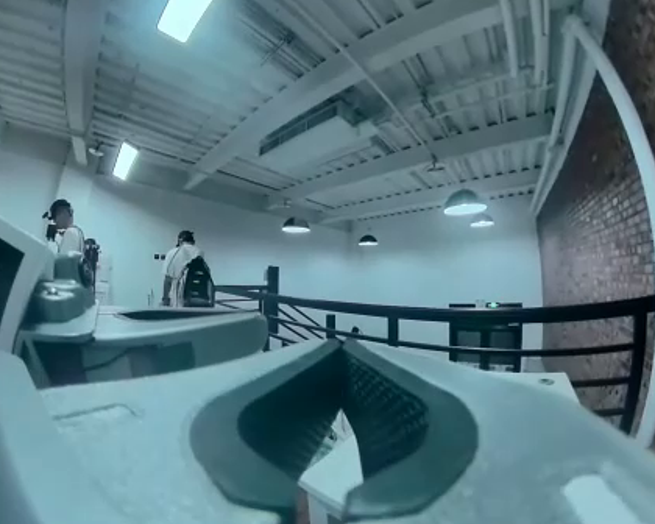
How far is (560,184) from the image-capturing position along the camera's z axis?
2.180 meters

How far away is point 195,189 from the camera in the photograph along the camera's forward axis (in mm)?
4217

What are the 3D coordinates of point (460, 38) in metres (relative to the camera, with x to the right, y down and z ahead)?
(1.061, -1.757, 1.196)

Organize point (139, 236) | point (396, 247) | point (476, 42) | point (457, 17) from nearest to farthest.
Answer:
point (457, 17) → point (476, 42) → point (139, 236) → point (396, 247)

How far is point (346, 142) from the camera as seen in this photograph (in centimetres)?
243.1

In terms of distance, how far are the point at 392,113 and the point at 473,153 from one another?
136.8 cm

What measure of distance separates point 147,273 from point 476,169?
6226 millimetres

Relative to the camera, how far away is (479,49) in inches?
49.41

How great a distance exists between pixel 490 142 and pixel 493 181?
79.89 inches

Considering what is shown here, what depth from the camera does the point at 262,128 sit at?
2.216 metres

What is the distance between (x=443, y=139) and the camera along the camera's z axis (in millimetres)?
2713

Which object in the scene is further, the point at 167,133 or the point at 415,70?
the point at 167,133

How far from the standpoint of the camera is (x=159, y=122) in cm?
237.5

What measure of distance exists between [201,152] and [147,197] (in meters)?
1.395

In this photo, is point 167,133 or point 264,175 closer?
point 167,133

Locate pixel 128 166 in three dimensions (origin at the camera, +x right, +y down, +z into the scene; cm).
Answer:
(-249.6, -108.3, 230.2)

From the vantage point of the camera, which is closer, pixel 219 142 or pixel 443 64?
pixel 443 64

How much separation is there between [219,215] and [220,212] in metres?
0.077

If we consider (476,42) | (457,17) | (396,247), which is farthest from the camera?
(396,247)

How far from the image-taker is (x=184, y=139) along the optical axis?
2849 mm

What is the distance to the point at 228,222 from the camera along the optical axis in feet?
15.742

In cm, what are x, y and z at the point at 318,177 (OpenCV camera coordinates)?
(-17.6, -160.1, 426.1)

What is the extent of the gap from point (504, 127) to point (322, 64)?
2.355 m
